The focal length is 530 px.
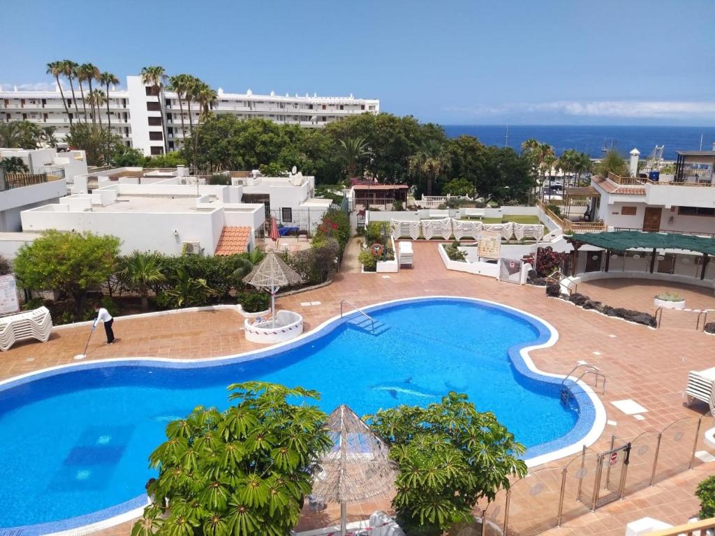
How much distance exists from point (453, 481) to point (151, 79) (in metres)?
57.6

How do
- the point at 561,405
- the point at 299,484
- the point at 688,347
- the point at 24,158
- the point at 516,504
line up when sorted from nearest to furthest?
1. the point at 299,484
2. the point at 516,504
3. the point at 561,405
4. the point at 688,347
5. the point at 24,158

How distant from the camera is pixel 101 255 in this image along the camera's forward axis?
1705 cm

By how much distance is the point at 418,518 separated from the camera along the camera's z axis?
264 inches

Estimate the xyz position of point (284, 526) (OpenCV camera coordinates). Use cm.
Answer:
(-83, 293, 600)

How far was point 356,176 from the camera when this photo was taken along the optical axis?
170 ft

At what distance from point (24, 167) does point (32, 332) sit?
13233 mm

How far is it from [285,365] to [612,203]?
68.1ft

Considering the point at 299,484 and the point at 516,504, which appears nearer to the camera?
the point at 299,484

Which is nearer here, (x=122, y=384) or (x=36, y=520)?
(x=36, y=520)

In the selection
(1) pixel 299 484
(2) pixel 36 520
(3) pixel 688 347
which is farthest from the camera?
(3) pixel 688 347

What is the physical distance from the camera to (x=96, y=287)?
1906 cm

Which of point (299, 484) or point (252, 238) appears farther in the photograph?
point (252, 238)

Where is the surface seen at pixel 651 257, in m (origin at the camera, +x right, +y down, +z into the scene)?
(13.48, -0.50, 24.30)

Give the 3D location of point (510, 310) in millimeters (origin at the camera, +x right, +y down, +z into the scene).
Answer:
(5634, 1553, 19453)

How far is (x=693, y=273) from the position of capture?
2398cm

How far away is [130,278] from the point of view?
17953 millimetres

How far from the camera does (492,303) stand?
20.1 m

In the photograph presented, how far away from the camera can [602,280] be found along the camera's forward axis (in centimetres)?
2370

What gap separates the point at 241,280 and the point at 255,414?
12488 millimetres

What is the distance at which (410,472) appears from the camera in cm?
634

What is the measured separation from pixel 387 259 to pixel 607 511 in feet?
56.5

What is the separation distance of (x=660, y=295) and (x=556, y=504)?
50.9ft
